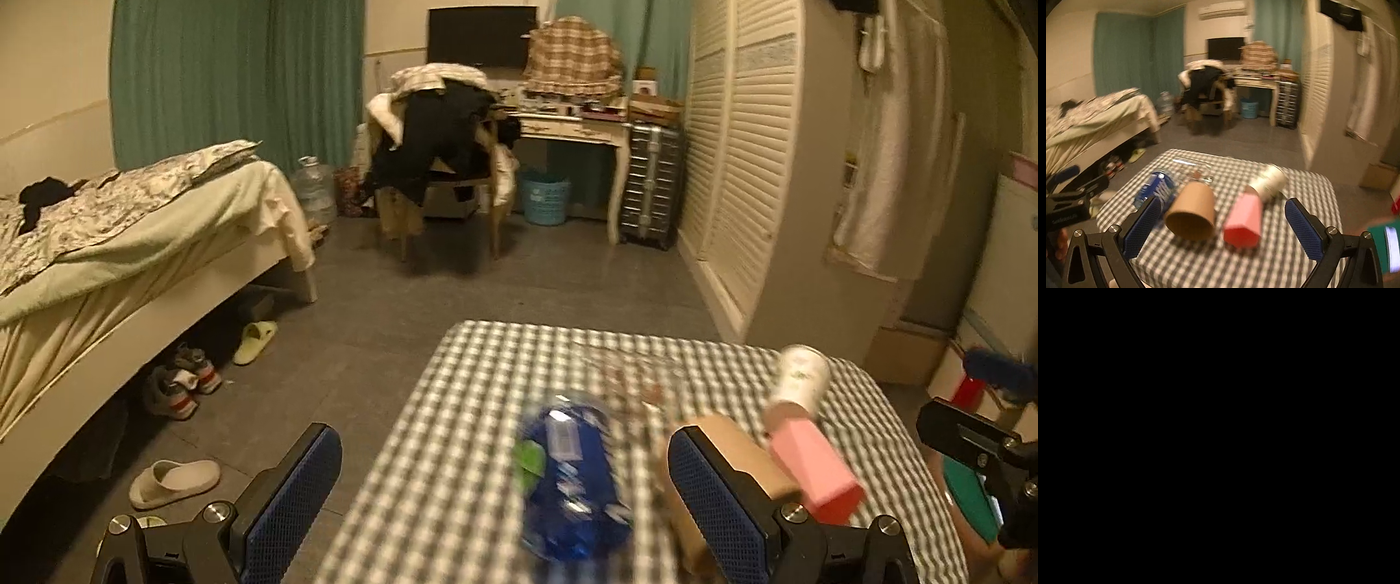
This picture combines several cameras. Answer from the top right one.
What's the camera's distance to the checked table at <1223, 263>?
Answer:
0.19 m
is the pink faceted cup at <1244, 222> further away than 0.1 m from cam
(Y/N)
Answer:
Y
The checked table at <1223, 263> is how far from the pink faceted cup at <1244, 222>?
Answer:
0.09 m
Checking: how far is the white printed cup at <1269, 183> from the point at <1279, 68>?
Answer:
2.32 m
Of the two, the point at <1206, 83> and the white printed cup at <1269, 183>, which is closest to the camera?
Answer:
the white printed cup at <1269, 183>
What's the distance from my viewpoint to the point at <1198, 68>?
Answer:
1.41 m
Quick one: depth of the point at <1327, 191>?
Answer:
0.32 m
